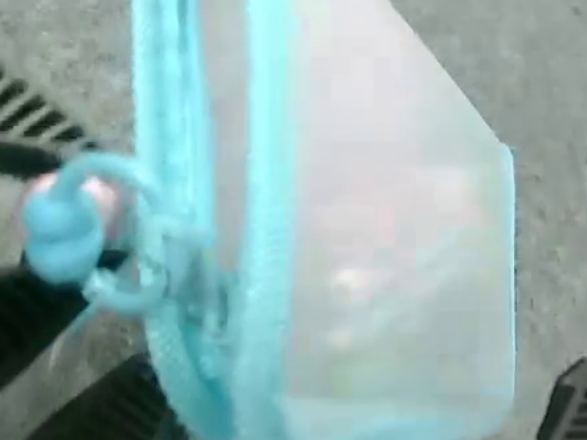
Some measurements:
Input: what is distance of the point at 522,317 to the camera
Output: 28.8 centimetres
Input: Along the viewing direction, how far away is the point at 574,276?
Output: 30.4 centimetres
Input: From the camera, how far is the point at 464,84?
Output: 29.5 centimetres
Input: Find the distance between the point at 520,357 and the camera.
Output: 28.4 centimetres
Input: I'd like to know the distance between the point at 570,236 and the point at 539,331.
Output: 5.3 centimetres
